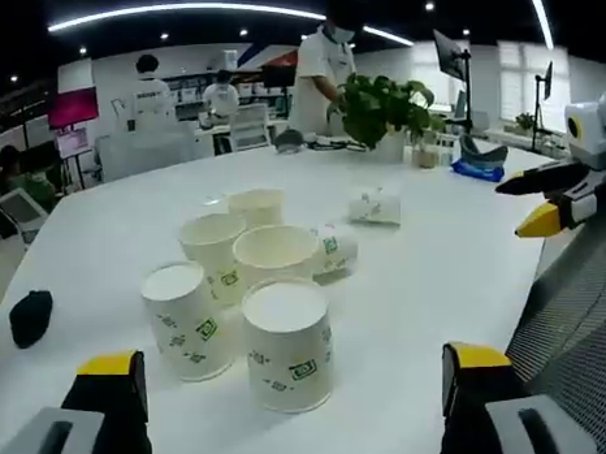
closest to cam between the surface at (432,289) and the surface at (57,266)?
the surface at (432,289)
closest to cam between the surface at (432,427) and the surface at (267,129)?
the surface at (432,427)
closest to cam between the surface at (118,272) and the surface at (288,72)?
the surface at (118,272)
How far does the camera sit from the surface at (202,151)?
277.3 centimetres
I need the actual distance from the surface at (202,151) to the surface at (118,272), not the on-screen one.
271.8 centimetres
